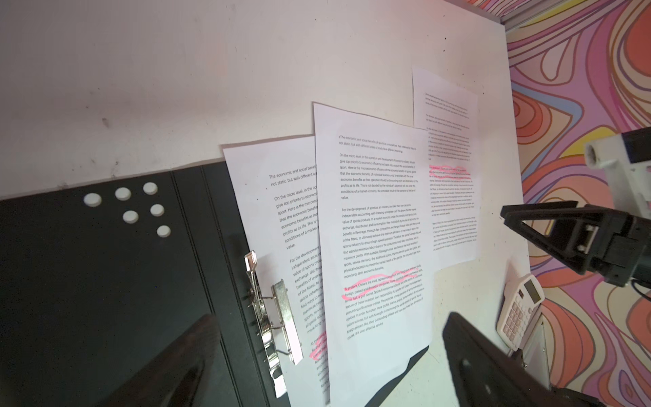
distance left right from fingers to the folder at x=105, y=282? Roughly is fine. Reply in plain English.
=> It's 6 inches left.
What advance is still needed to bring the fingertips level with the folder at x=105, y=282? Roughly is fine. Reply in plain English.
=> I'd say 2 inches.
